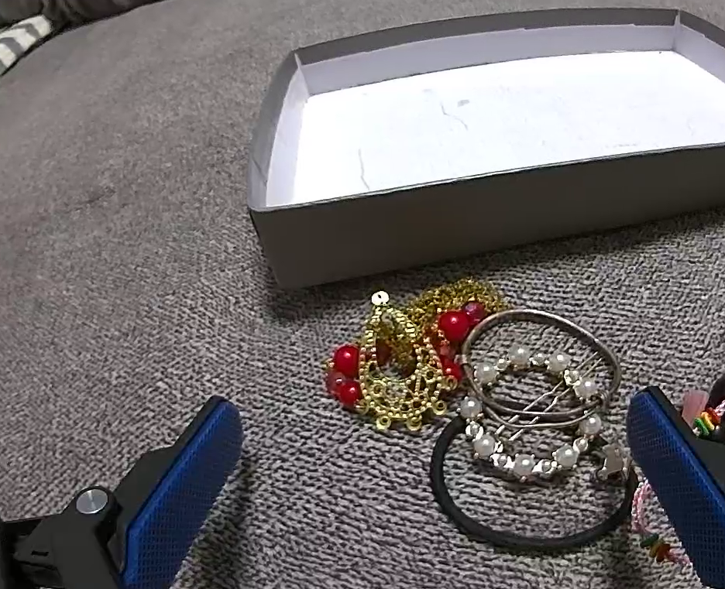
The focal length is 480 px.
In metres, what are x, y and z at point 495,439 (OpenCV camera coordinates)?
(0.036, 0.041, 0.125)

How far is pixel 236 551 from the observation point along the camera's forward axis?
11.8 centimetres

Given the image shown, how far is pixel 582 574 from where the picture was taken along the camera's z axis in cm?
10.7

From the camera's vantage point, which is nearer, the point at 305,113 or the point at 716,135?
the point at 716,135

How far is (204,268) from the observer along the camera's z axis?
19.2cm

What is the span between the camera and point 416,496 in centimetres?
12.1

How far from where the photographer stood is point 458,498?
119mm

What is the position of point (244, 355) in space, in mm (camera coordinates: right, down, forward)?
(-41, 21, 160)

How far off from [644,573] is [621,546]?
0.012m

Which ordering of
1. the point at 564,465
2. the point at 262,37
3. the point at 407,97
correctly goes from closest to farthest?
1. the point at 564,465
2. the point at 407,97
3. the point at 262,37

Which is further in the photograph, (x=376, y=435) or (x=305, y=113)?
(x=305, y=113)

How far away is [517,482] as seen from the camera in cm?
11.9

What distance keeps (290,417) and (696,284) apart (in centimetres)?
14.5

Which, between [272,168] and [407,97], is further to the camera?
[407,97]

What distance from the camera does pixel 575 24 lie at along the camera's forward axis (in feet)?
0.877

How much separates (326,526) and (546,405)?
2.80 inches

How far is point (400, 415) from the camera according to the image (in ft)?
0.424

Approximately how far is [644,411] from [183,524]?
0.103 metres

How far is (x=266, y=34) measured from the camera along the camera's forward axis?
1.389 feet

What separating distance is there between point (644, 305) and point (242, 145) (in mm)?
224

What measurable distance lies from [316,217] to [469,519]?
3.94 inches

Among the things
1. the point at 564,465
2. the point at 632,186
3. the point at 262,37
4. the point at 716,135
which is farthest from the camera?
the point at 262,37

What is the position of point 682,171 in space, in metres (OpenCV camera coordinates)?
(0.115, -0.044, 0.141)
